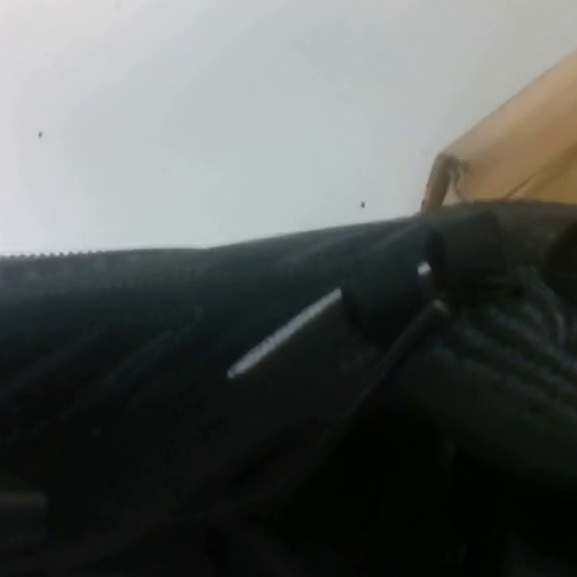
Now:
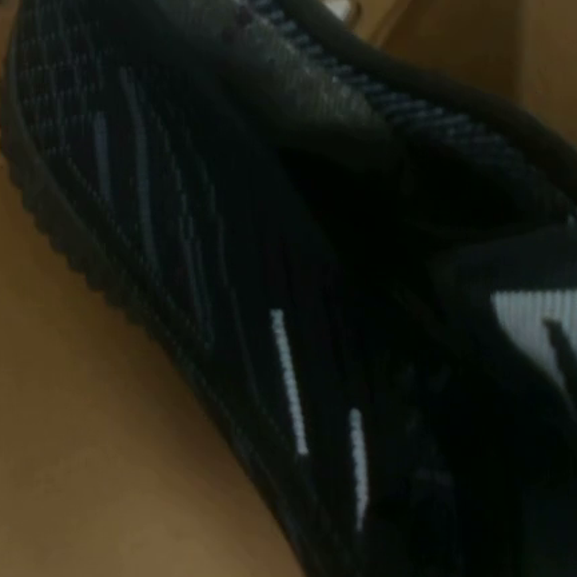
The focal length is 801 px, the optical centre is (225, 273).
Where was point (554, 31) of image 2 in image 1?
out of view
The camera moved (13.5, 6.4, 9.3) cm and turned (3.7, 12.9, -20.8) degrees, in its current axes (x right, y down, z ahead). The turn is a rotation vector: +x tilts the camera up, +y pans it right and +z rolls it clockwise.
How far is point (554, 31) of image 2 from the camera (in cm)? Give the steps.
Match in image 1: out of view, so can't triangulate
Estimated depth ≈ 23.2 cm
